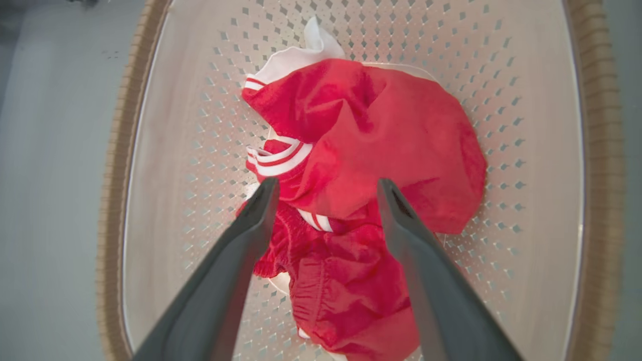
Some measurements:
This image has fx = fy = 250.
<question>How far is pixel (212,218) from where the picture was taken? Give it in millimetres. Number only.</question>
<answer>193</answer>
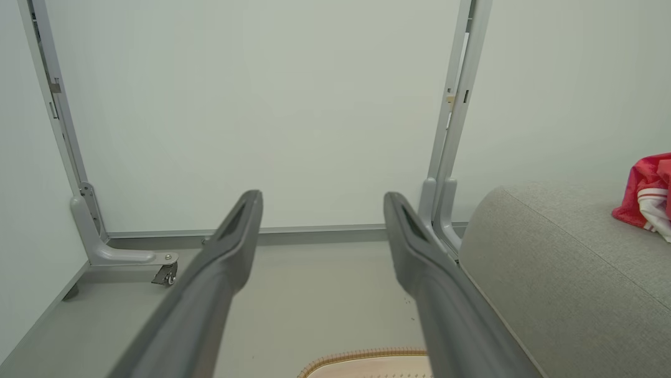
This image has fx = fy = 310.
<question>How far is pixel (564,27) from where the picture was taken? Give it in millimetres. Number only.</question>
<answer>829</answer>
